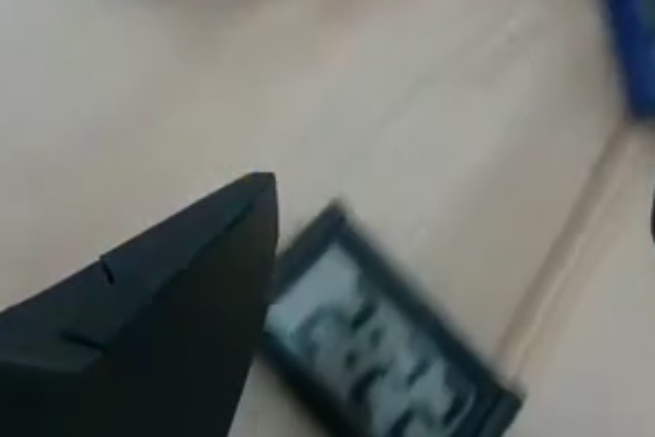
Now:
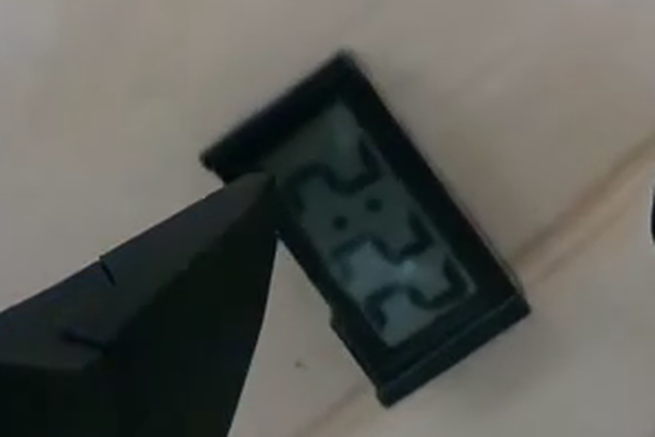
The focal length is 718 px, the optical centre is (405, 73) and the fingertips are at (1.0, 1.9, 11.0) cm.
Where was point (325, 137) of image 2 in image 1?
[328, 279]
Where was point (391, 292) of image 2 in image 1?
[407, 420]
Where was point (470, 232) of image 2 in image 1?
[458, 344]
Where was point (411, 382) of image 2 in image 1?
out of view
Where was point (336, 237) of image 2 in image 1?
[350, 374]
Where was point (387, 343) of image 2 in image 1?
out of view
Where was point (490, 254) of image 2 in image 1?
[477, 362]
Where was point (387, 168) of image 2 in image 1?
[381, 297]
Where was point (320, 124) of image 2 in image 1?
[322, 267]
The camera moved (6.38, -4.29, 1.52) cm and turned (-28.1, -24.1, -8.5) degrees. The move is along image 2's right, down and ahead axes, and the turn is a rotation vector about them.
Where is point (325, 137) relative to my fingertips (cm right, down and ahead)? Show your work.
Match in image 1: (328, 279)
Lens distortion: small
With the camera's turn undone = (328, 279) rotated by (28.1, 24.1, 8.5) degrees = (639, -74)
Disparity in x = 639 − 325 = 314 px
Pixels from centre = 639 − 405 = 234 px
Depth = (focal length × move right − pixels from centre × move ahead) ÷ disparity = (718 × 6.38 − 234 × 1.52) ÷ 314 = (4580.84 − 355.68) ÷ 314 = 4225.16 ÷ 314 = 13.5 cm
Right of the camera = (x − centre x) × depth ÷ focal length = (325 − 405) × 13.5 ÷ 718 = -1.5 cm
Down from the camera = (y − centre y) × depth ÷ focal length = (137 − 73) × 13.5 ÷ 718 = 1.2 cm
From the fingertips = (right, down, depth) − fingertips = (-1.5, 1.2, 13.5) − (1.0, 1.9, 11.0) = (-2.5, -0.7, 2.5) cm
Between the fingers? no
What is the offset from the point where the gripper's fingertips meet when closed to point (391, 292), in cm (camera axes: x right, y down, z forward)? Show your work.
Match in image 1: (407, 420)
Lens distortion: small
With the camera's turn undone = (407, 420) rotated by (28.1, 24.1, 8.5) degrees = (690, 71)
Disparity in x = 690 − 391 = 299 px
Pixels from centre = 690 − 405 = 285 px
Depth = (focal length × move right − pixels from centre × move ahead) ÷ disparity = (718 × 6.38 − 285 × 1.52) ÷ 299 = (4580.84 − 433.2) ÷ 299 = 4147.64 ÷ 299 = 13.9 cm
Right of the camera = (x − centre x) × depth ÷ focal length = (391 − 405) × 13.9 ÷ 718 = -0.3 cm
Down from the camera = (y − centre y) × depth ÷ focal length = (292 − 73) × 13.9 ÷ 718 = 4.2 cm
From the fingertips = (right, down, depth) − fingertips = (-0.3, 4.2, 13.9) − (1.0, 1.9, 11.0) = (-1.3, 2.3, 2.9) cm
Between the fingers? no
